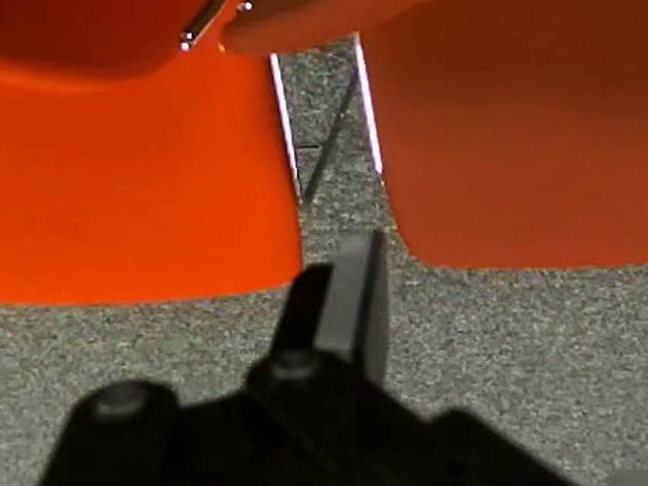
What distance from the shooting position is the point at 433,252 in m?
0.97

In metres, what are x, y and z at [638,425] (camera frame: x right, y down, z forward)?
(0.608, 0.352, 1.808)

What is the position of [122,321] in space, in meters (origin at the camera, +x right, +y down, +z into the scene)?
(-0.349, 0.134, 1.778)

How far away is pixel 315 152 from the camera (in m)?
1.46

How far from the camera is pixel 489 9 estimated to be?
78.3 centimetres

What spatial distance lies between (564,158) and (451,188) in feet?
0.37

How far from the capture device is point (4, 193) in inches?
38.26

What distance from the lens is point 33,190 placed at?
0.96 metres

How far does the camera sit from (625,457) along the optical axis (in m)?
1.87

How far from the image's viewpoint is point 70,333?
1817mm

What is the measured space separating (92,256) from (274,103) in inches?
10.62

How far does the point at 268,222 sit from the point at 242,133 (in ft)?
0.35

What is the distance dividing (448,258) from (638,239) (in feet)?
0.64

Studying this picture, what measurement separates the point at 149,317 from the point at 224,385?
206 millimetres

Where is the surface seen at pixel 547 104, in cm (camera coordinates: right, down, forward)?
(20.2, -12.4, 83.3)

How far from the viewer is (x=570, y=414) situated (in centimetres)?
180.6

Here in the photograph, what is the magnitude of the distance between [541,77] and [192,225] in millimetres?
376

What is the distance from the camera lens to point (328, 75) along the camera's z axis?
1373 millimetres
